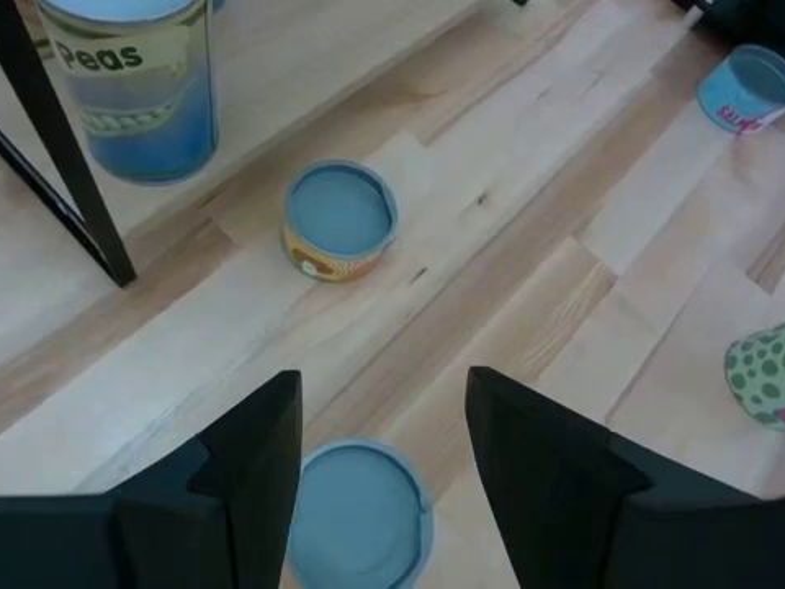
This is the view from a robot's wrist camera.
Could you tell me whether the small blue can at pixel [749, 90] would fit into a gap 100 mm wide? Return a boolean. true
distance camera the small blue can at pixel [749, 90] 41.2 cm
